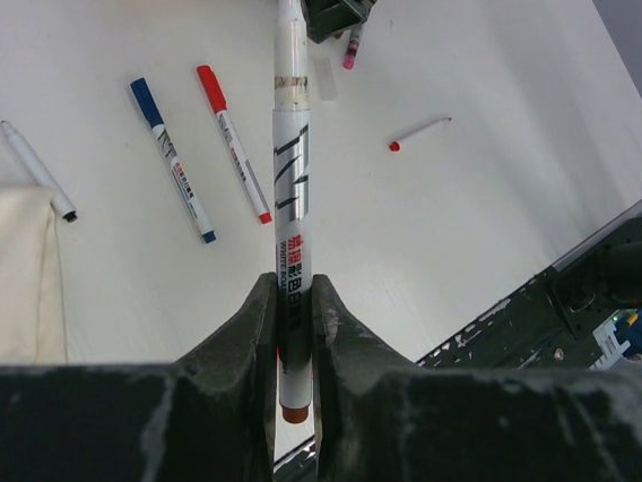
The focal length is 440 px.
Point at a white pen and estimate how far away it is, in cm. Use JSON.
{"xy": [19, 146], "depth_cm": 30.4}
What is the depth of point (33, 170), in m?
0.304
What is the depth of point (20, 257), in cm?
28.1
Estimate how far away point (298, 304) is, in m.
0.124
